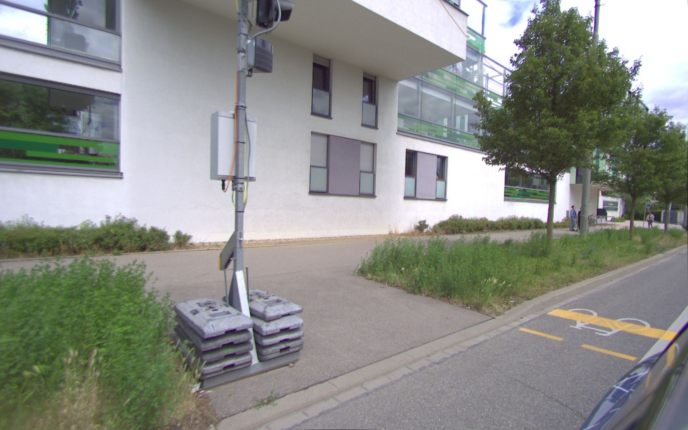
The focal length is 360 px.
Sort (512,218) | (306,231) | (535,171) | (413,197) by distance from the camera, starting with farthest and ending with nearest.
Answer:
(512,218), (413,197), (306,231), (535,171)

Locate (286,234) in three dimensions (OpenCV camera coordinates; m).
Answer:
(-1.90, 0.81, 12.80)

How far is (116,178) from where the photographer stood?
9.37 metres

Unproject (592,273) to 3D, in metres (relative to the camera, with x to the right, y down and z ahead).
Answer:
(5.80, 1.39, 8.15)

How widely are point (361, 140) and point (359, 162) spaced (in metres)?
0.96

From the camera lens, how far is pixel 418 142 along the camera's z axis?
17377mm

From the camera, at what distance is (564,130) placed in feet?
29.8

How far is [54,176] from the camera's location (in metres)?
8.60

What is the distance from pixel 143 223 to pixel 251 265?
4.12m

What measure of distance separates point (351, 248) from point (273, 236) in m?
3.07

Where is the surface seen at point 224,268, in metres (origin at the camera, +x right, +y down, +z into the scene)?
(-2.36, 1.14, 7.33)

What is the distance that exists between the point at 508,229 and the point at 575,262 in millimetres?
12048

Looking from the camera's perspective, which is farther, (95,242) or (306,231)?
(306,231)

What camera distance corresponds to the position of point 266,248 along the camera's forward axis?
10055 mm

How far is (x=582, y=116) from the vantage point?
900 cm

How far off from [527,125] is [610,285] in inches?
177

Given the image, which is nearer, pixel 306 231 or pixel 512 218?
pixel 306 231

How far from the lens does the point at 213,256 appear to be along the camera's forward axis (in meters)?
8.66

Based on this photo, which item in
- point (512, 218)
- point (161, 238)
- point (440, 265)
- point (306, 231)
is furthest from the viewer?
point (512, 218)

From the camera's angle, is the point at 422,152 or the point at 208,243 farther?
the point at 422,152

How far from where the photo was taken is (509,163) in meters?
12.0

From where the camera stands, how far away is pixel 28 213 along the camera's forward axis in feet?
27.2

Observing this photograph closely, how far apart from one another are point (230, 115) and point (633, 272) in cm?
1081
